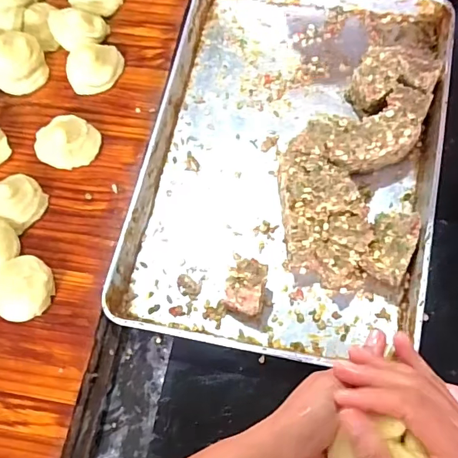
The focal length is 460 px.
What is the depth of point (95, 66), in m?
0.69
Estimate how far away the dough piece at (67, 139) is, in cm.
66.6
